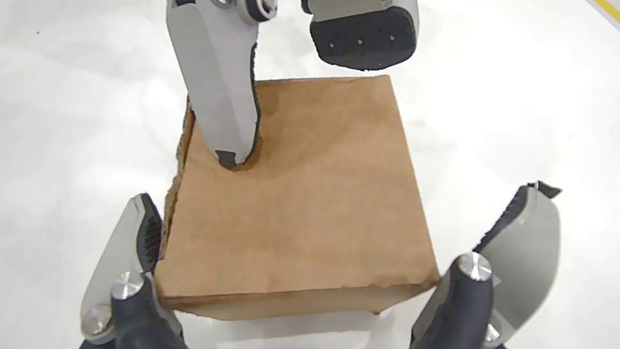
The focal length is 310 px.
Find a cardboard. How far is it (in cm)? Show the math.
Pixel: (320, 224)
Edges: (166, 204), (418, 191)
Span in the image = sqrt((418 - 166)^2 + (204 - 191)^2) = 252 px
Physical span ≈ 7.9 cm
Depth = focal length * physical span / span in the image = 310 * 7.9 / 252 = 9.7 cm
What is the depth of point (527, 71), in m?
0.237
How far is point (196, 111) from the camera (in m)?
0.097
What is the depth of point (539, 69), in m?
0.238
